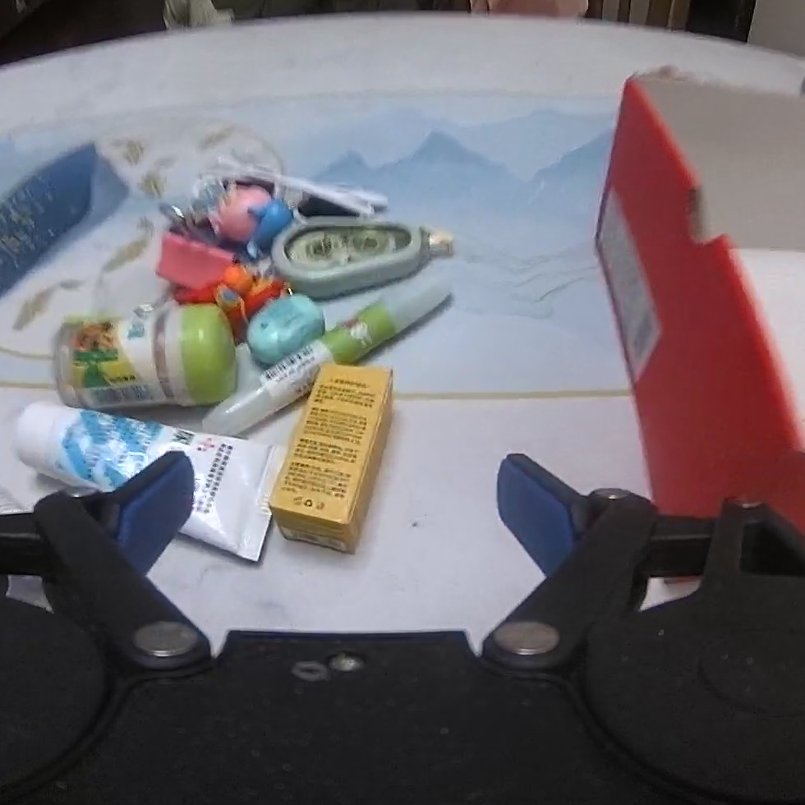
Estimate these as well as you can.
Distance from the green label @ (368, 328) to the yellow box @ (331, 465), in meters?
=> ~0.082 m
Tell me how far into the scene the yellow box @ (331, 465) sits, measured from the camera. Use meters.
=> ~0.227 m
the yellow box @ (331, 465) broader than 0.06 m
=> No
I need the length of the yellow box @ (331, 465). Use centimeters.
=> ~7.5 cm
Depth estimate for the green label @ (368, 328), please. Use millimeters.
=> ~289 mm
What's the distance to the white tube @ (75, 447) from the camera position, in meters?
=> ~0.242 m
